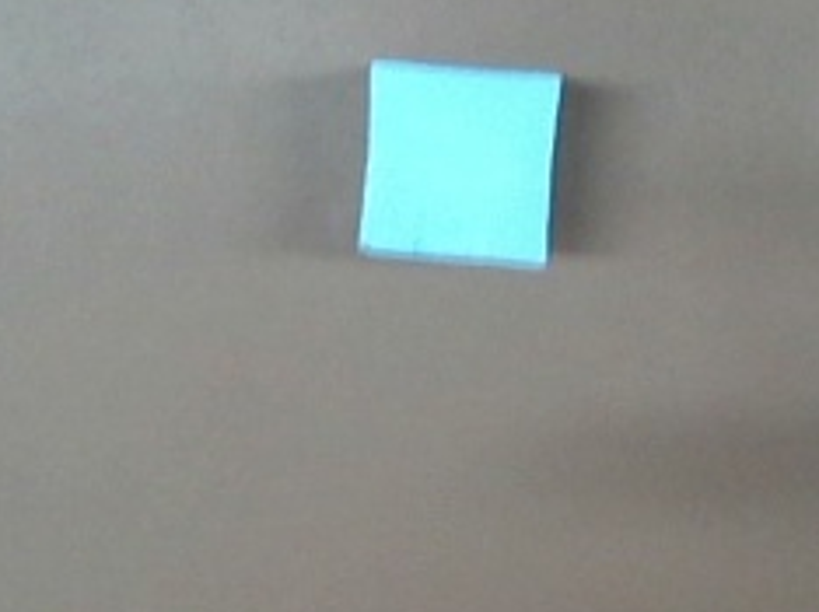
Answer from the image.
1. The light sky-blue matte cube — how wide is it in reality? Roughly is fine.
0.06 metres
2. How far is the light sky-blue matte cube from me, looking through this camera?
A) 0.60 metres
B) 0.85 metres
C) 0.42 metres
C
